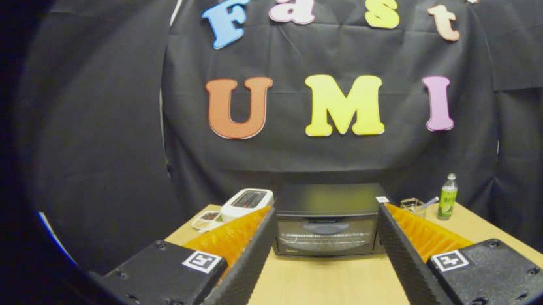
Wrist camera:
Operator: What depth would a depth sensor at the camera report for the point at (498, 148)? Roughly is fine.
Robot: approximately 64 cm
Operator: Which one is farther, camera-wise: the point at (413, 42) or the point at (478, 250)?
Robot: the point at (413, 42)
Operator: How far off is the point at (500, 130) from whoever took this picture? Roughly is fine.
Robot: approximately 63 cm
Operator: I'd like to know the distance between the point at (332, 101) and the point at (478, 250). Roughly is fine.
Robot: approximately 91 cm
Operator: Along the viewing direction, how far away is the point at (180, 201)? Roughly is fine.
Robot: approximately 106 cm
